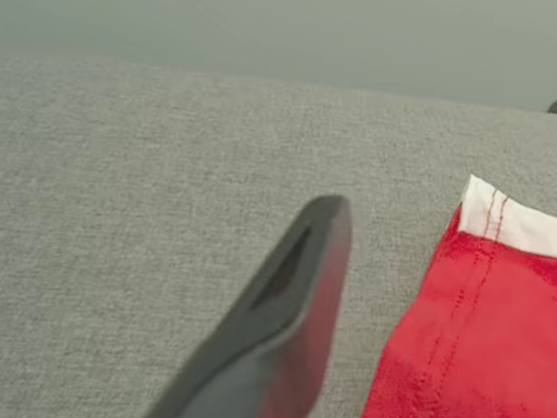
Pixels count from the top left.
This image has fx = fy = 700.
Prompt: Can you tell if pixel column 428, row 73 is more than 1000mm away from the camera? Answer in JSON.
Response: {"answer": false}

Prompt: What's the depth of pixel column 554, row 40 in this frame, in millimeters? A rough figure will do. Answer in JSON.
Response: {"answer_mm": 626}

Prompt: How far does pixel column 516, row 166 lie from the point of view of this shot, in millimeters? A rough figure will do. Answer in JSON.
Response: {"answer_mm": 314}

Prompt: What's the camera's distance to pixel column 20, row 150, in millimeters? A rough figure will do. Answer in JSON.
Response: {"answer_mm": 297}

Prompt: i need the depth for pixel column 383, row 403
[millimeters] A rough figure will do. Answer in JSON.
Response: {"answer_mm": 206}

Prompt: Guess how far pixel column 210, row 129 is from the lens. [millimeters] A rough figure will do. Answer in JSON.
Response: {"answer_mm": 322}

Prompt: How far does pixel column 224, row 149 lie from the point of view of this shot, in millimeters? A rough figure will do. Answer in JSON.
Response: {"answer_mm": 307}

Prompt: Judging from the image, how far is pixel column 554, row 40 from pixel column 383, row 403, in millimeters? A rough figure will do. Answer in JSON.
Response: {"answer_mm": 529}

